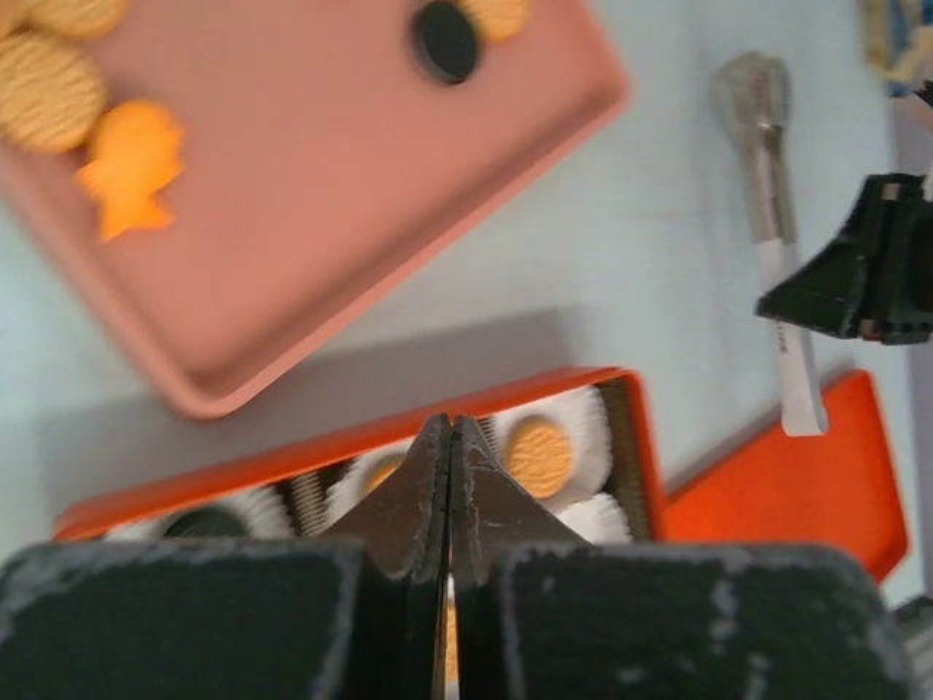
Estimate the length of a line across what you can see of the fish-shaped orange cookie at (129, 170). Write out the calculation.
Physical size ~ 5.7 cm
Edges: (127, 229), (132, 101)
Size in pixels = sqrt((132 - 127)**2 + (229 - 101)**2) = 128 px
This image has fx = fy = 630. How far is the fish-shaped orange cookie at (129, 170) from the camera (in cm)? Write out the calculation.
Distance = focal length * physical size / size in pixels = 630 * 5.7 / 128 = 28.1 cm
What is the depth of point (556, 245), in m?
0.428
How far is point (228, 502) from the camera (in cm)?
30.4
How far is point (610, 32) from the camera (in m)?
0.456
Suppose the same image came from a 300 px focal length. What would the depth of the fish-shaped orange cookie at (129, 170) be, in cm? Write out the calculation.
Distance = focal length * physical size / size in pixels = 300 * 5.7 / 128 = 13.4 cm
